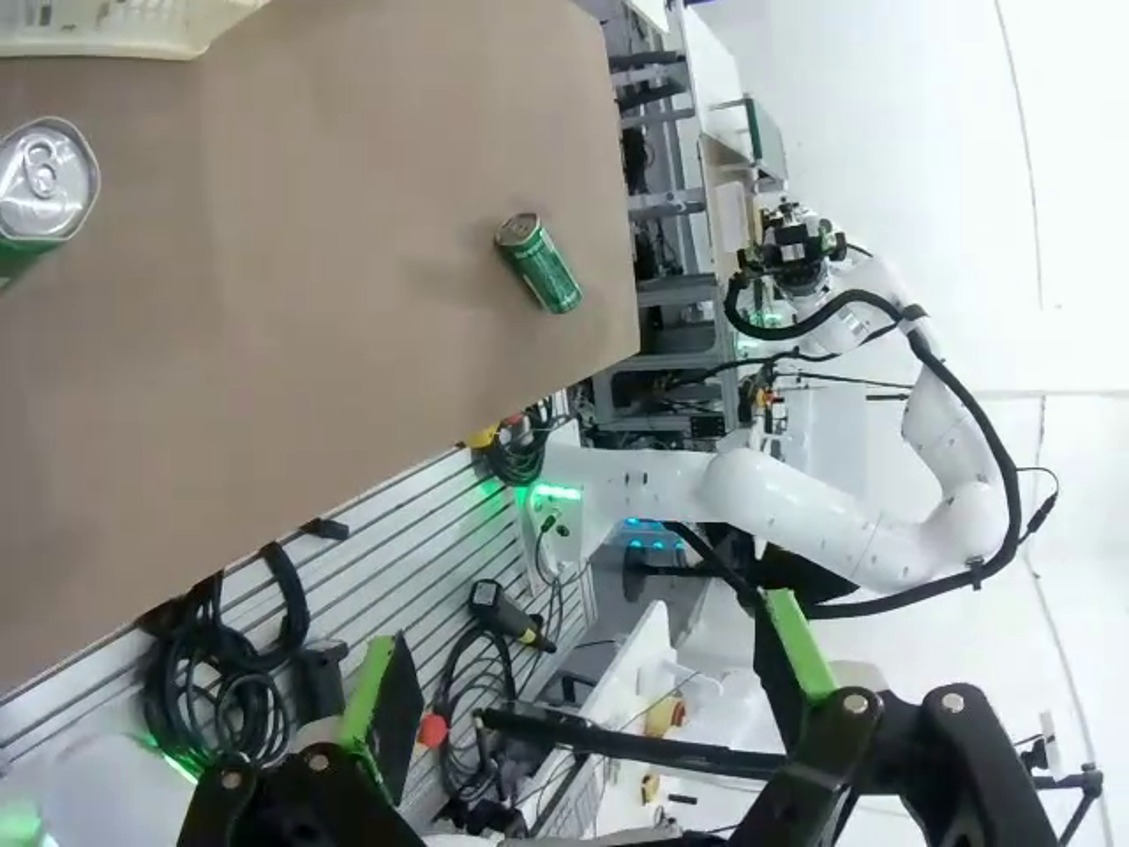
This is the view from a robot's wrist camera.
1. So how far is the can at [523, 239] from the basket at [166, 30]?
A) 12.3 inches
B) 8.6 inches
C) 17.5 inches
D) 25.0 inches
C)
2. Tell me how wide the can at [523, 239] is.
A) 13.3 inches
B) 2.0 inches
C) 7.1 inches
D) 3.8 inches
B)
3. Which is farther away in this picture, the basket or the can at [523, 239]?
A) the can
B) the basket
A)
